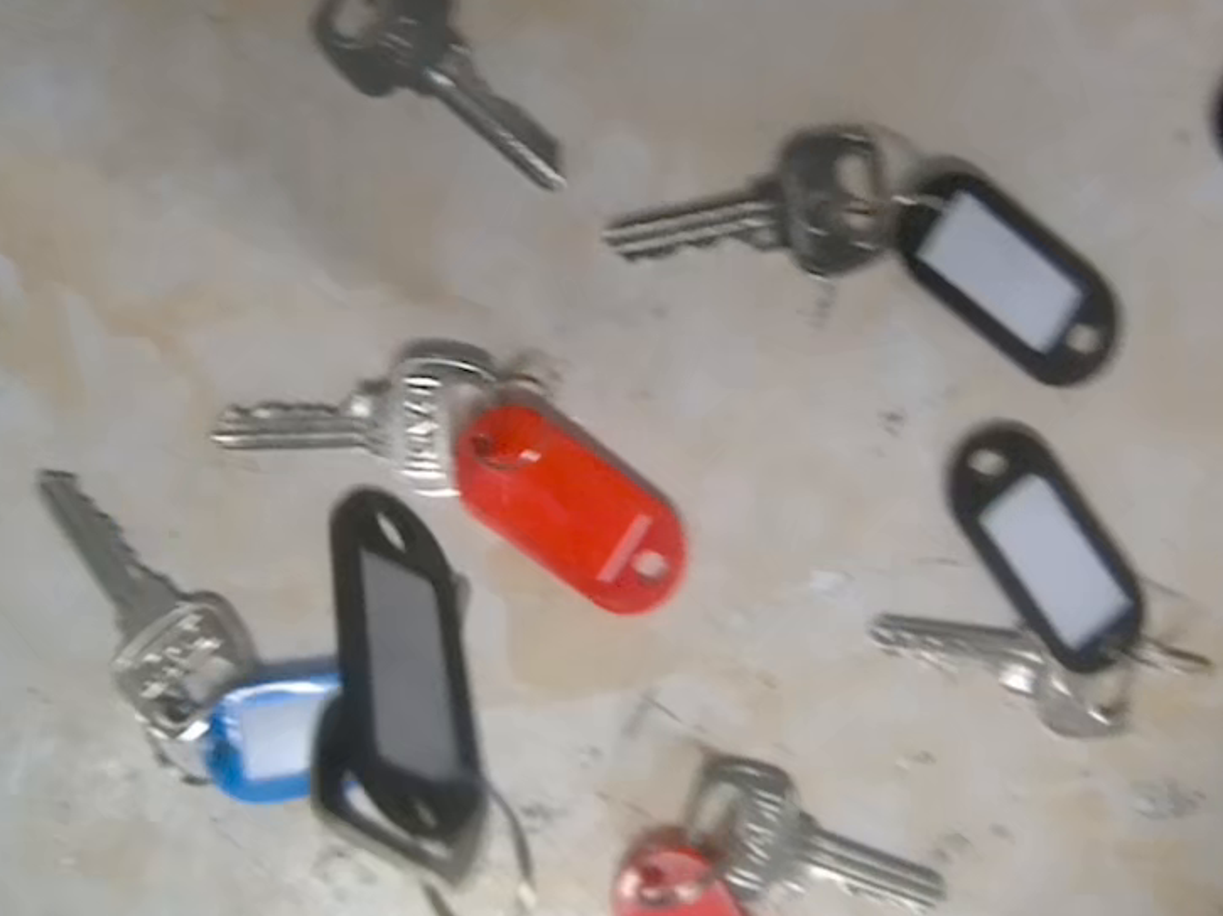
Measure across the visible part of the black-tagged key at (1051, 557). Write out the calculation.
Real span: about 5.0 cm
Edges: (967, 435), (1122, 658)
Span in pixels = sqrt((1122 - 967)^2 + (658 - 435)^2) = 272 px
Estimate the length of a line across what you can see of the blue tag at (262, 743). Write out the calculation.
Real span: about 2.5 cm
Edges: (245, 802), (283, 672)
Span in pixels = sqrt((283 - 245)^2 + (802 - 672)^2) = 135 px
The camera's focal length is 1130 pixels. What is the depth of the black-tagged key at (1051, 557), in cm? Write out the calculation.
Distance from the camera = focal length * real span / span in pixels = 1130 * 5.0 / 272 = 20.8 cm
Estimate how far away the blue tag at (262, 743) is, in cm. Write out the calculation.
Distance from the camera = focal length * real span / span in pixels = 1130 * 2.5 / 135 = 20.9 cm
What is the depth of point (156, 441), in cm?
21.1
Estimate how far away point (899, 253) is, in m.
0.214
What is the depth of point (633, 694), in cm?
21.7
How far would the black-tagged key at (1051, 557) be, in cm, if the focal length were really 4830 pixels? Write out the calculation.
Distance from the camera = focal length * real span / span in pixels = 4830 * 5.0 / 272 = 88.8 cm
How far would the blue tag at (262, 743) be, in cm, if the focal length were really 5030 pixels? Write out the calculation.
Distance from the camera = focal length * real span / span in pixels = 5030 * 2.5 / 135 = 93.1 cm
